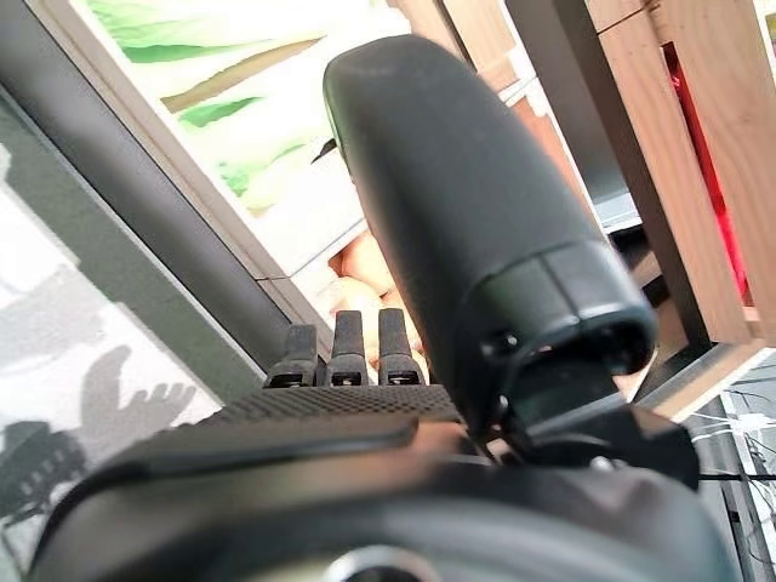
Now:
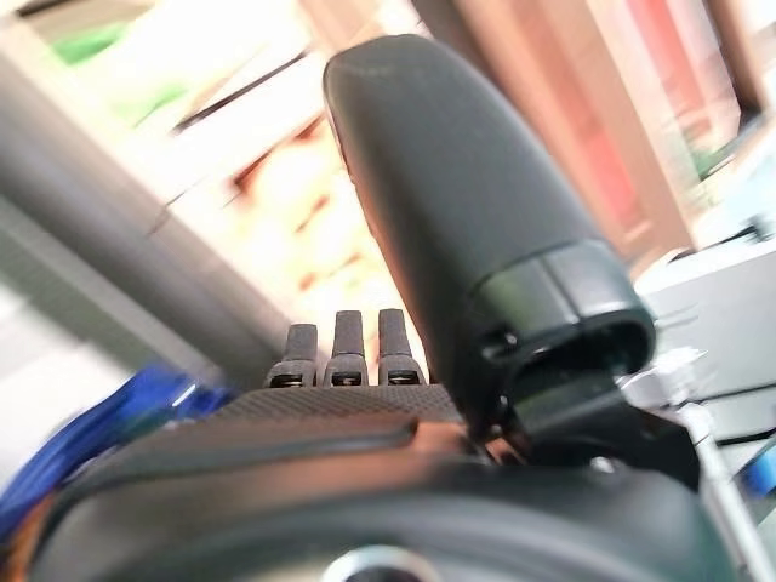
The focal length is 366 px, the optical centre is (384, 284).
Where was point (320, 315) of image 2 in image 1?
hidden
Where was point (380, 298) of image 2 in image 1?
hidden
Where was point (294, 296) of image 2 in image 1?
hidden
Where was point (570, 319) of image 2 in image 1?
on the gripper
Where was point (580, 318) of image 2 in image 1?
on the gripper
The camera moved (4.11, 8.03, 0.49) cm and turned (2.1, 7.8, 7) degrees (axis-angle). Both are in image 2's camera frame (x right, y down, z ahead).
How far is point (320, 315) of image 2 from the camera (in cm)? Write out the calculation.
Match in image 1: hidden, so can't triangulate
Estimated depth ≈ 35.1 cm
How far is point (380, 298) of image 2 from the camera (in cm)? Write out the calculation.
Match in image 1: hidden, so can't triangulate
Estimated depth ≈ 40.8 cm
